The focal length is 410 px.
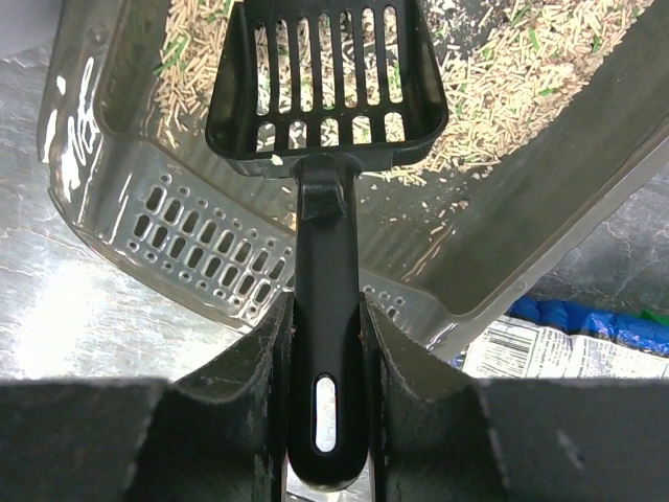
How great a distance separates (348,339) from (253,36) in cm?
12.1

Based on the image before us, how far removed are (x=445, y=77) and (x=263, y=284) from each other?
160 millimetres

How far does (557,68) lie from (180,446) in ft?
0.910

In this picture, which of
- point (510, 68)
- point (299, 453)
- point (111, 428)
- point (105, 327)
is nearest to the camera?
point (111, 428)

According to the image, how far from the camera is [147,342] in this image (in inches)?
12.76

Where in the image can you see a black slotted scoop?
(329,78)

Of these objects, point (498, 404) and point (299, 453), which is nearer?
point (498, 404)

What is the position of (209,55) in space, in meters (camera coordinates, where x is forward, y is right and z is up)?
(0.227, -0.069, 0.109)

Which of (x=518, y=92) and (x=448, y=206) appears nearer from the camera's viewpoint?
(x=518, y=92)

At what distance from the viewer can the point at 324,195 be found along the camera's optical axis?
0.137m

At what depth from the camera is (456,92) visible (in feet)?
0.799

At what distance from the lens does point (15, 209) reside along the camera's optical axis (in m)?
0.268

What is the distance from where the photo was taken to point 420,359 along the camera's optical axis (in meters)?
0.088

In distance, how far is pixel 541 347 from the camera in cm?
27.4

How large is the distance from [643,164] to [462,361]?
16.9 cm

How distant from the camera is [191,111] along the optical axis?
0.240m

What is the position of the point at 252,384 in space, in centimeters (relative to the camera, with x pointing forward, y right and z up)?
(7.2, -1.4, -2.3)

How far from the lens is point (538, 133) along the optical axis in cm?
25.7
